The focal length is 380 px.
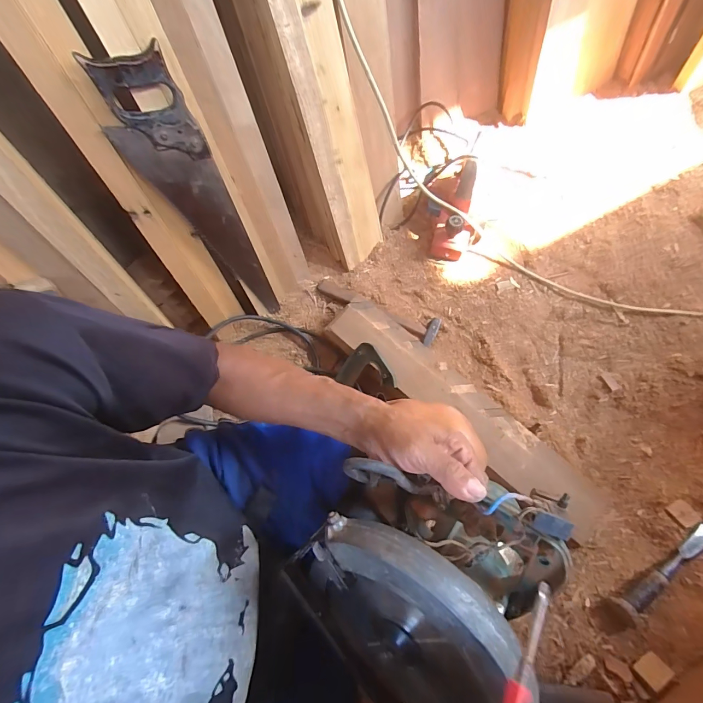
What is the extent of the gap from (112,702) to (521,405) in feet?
2.425

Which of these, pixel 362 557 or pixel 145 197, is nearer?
pixel 362 557

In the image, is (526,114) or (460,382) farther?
(526,114)

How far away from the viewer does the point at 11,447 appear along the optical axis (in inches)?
8.07

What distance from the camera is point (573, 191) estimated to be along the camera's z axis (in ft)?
3.390

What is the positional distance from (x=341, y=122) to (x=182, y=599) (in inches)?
29.34

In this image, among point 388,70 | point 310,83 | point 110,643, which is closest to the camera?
point 110,643

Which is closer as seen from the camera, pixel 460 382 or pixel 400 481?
pixel 400 481

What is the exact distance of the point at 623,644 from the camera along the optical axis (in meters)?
0.609

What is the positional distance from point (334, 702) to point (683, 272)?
1.096m

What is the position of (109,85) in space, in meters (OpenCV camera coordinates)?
(-0.289, -0.318, 0.449)

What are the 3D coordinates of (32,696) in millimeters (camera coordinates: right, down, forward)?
(-167, 181, 197)

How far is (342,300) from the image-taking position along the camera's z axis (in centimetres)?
85.4

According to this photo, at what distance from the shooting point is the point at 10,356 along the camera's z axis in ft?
0.687

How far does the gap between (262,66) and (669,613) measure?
1161mm

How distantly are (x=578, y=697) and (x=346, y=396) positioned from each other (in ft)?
1.982

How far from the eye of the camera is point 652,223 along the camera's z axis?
0.942 m

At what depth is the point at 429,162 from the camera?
1.049m

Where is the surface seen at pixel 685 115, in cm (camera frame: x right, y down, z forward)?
(97.1, -68.7, 109.2)

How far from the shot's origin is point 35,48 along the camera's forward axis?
406mm

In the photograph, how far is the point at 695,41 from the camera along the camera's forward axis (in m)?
1.047

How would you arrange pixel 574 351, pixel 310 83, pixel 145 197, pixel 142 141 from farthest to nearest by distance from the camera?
pixel 574 351 → pixel 310 83 → pixel 145 197 → pixel 142 141

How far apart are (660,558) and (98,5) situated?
3.730 feet
